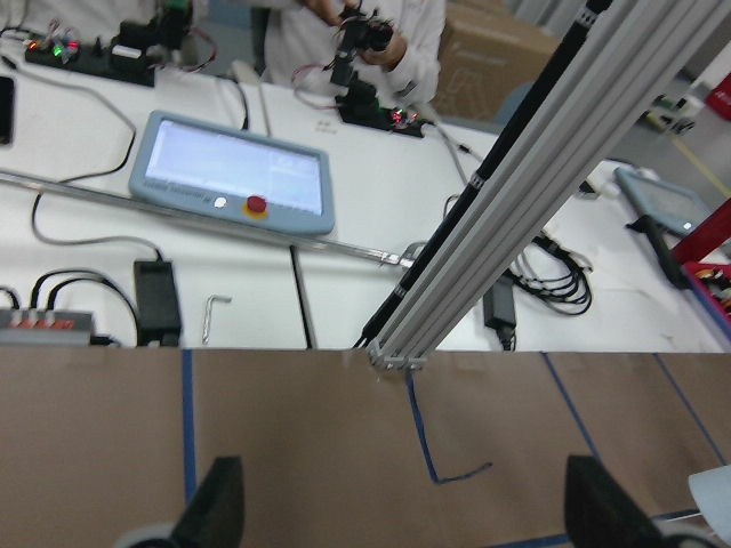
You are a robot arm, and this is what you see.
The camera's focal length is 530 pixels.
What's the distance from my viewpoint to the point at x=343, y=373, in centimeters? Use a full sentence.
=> Measured from the camera, the point at x=343, y=373 is 59.5 centimeters away.
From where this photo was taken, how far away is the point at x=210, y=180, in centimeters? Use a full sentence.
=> The camera sees the point at x=210, y=180 at a depth of 78.1 centimeters.
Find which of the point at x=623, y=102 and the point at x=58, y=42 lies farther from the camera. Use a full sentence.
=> From the camera's viewpoint, the farther of the point at x=623, y=102 and the point at x=58, y=42 is the point at x=58, y=42.
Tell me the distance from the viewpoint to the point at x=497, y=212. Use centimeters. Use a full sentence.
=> Looking through the camera, the point at x=497, y=212 is about 43.0 centimeters away.
